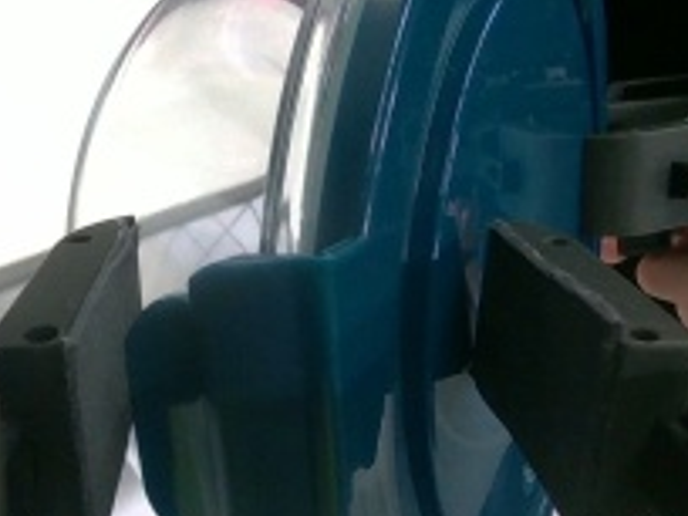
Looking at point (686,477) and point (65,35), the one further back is point (65,35).
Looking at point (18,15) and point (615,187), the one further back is point (18,15).
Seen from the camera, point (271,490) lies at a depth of 87 mm.
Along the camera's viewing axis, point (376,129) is 91 mm out.
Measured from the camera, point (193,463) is 98 mm away.
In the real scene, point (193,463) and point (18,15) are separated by 518 mm, point to point.
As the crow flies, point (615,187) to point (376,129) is 102 mm.
